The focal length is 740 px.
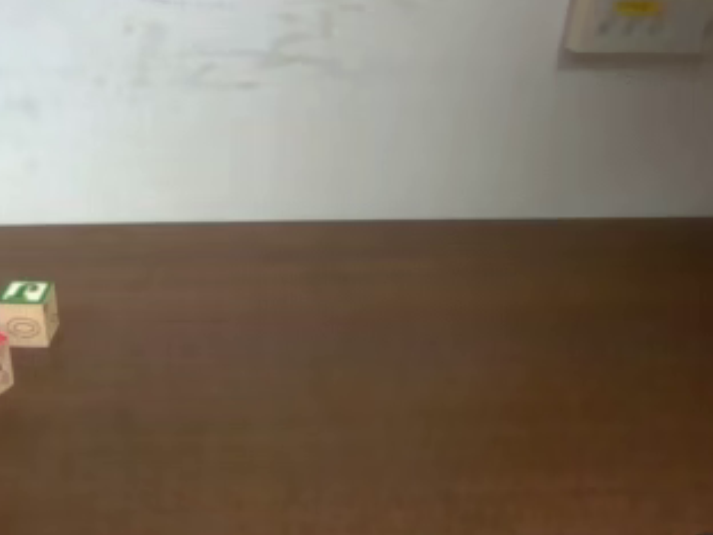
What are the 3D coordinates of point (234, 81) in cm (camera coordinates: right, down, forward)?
(-9.6, -14.5, 57.9)

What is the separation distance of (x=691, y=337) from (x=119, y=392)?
1.227ft

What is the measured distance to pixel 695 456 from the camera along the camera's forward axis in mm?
415

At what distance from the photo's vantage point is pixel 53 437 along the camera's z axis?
1.172 feet

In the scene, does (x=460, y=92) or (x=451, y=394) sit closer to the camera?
(x=451, y=394)

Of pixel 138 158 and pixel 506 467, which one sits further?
pixel 138 158

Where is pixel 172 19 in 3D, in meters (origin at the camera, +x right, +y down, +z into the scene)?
(-0.137, -0.185, 0.547)

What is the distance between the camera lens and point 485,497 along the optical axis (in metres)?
0.362

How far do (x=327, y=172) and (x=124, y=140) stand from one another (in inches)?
6.68

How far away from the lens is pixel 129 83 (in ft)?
1.834

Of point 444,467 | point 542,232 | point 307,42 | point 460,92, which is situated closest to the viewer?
point 444,467

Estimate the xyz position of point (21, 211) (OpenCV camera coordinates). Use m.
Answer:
(-0.276, -0.047, 0.579)

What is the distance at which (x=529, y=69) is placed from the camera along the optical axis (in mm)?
635

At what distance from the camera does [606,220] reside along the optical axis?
2.341ft

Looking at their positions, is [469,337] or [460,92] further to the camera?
[460,92]

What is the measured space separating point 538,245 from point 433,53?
0.581 ft

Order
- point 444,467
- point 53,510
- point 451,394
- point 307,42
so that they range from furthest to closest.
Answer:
point 307,42 > point 451,394 > point 444,467 > point 53,510

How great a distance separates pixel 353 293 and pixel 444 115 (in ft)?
0.618

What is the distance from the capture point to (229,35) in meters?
0.563

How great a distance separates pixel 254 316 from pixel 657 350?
257mm

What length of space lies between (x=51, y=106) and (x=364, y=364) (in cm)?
31.7

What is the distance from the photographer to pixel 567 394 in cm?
45.1

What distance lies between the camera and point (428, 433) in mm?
402
